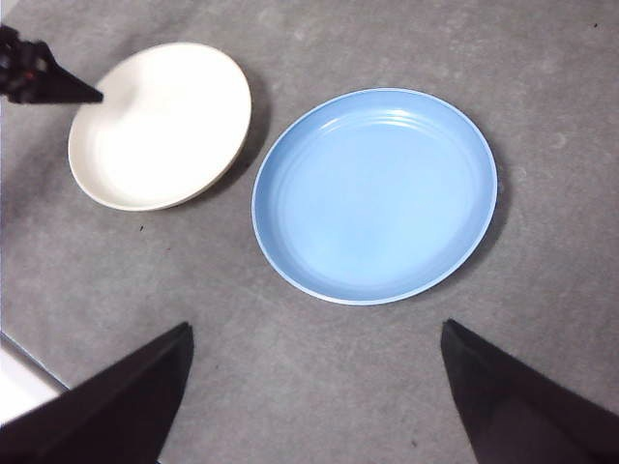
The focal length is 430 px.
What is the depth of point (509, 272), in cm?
32.4
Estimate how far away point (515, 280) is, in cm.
32.0
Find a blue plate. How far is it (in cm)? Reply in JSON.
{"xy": [374, 198], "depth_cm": 37.3}
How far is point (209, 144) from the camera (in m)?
0.446
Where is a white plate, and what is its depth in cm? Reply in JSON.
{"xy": [166, 130], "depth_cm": 47.3}
